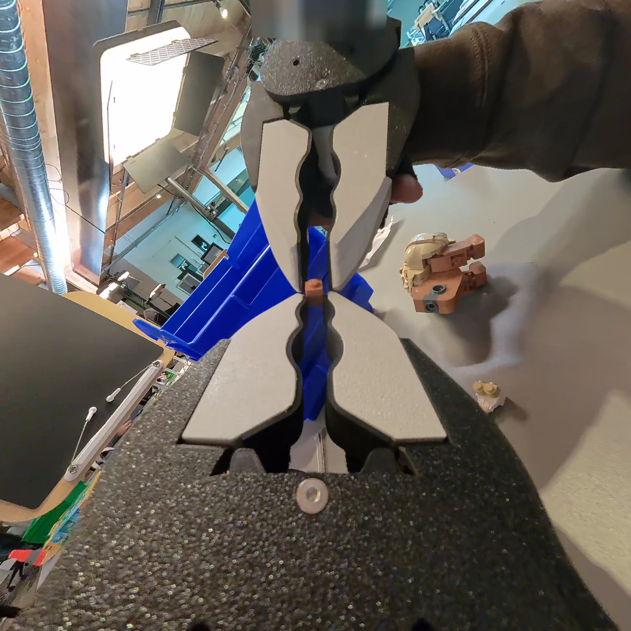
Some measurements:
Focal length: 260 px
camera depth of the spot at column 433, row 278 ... 10.6 inches
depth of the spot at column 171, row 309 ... 138.8 inches
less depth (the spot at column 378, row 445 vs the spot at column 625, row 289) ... the spot at column 378, row 445
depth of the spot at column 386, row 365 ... 3.3 inches
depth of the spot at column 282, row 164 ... 5.3 inches
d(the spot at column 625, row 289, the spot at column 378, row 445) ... 9.6 inches
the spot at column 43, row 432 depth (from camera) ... 16.3 inches
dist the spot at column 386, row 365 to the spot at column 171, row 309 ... 155.6 inches
